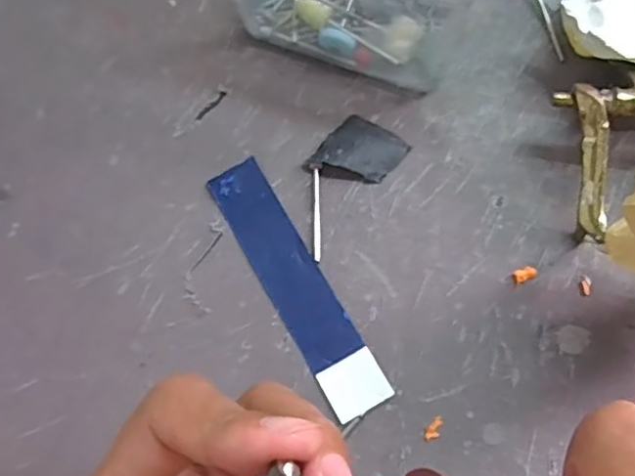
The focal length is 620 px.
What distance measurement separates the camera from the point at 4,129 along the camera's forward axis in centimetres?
25.3

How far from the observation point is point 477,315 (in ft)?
0.717

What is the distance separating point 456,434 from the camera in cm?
20.6

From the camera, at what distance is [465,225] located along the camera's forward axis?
0.230m

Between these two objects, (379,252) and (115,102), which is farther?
(115,102)

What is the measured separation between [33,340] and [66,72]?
0.112m

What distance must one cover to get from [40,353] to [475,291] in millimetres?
157

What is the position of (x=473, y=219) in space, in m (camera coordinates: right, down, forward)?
(0.058, -0.007, 0.230)

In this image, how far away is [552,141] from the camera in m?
0.239

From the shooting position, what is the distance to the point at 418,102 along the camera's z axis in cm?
24.9

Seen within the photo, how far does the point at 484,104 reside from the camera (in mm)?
246

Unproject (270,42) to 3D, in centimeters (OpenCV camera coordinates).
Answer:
(-1.9, -8.0, 25.7)

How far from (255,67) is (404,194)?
0.269ft

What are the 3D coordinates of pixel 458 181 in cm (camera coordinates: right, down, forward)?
(5.4, -2.2, 23.5)

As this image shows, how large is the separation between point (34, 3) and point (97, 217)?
0.105 meters

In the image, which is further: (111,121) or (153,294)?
(111,121)

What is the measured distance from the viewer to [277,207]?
23.5 centimetres

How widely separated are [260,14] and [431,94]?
7.7 centimetres

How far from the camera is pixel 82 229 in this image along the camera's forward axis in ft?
0.777

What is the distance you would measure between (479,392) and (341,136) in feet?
0.352
